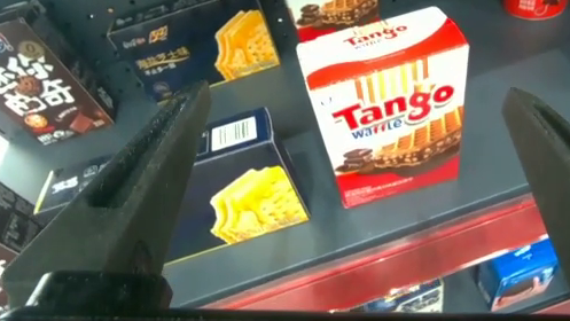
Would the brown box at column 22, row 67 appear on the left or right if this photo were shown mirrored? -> Right.
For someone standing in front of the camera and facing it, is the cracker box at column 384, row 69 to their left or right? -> Left.
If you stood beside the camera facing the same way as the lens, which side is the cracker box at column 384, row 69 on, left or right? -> Right.
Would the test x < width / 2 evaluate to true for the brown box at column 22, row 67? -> Yes.
